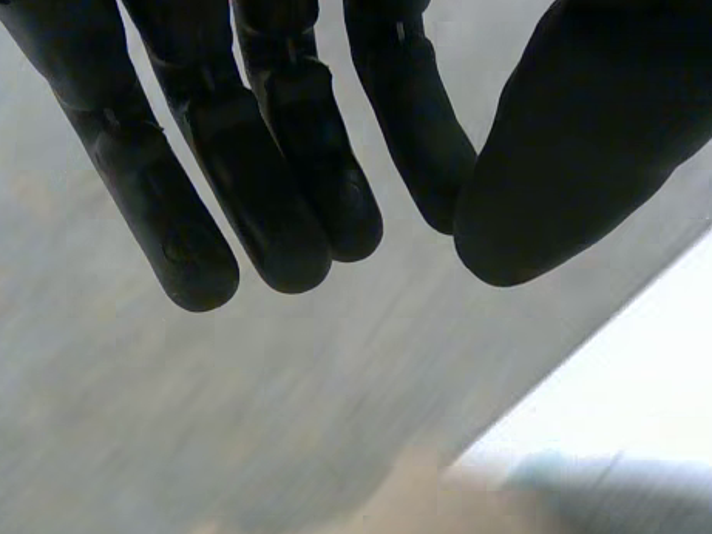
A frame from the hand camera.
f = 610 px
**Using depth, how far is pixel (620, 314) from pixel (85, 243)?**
~510 millimeters

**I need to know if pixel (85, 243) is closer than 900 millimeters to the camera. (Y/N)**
Y

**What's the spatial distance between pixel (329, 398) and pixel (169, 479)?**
~164 millimeters

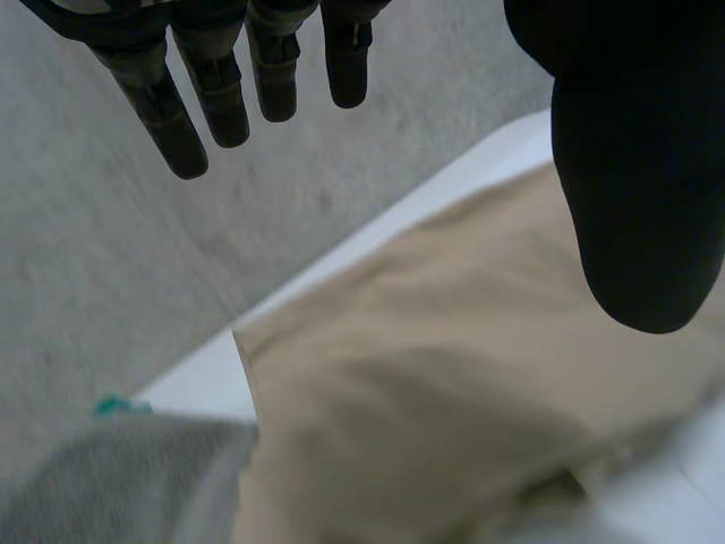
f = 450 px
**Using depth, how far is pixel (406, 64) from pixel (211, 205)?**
~423 millimeters

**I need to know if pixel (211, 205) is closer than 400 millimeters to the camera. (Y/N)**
N

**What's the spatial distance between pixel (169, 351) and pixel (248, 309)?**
~119 millimeters

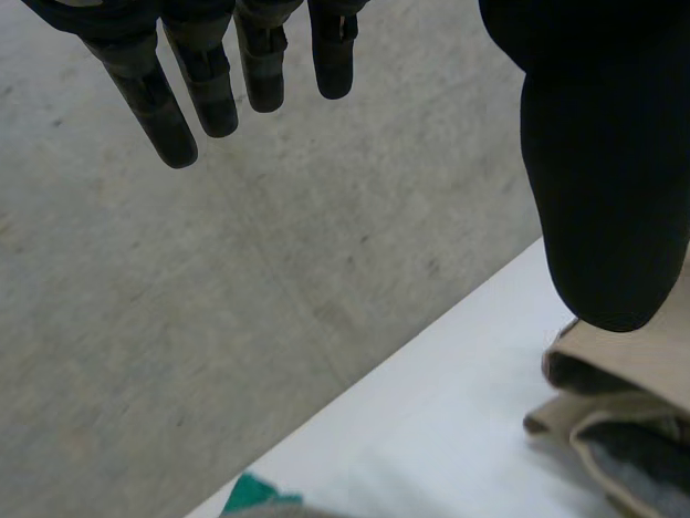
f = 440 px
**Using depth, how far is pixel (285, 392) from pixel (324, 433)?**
~86 millimeters

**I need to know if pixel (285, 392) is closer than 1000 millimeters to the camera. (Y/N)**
Y

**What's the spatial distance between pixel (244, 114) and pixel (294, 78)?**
~95 millimeters

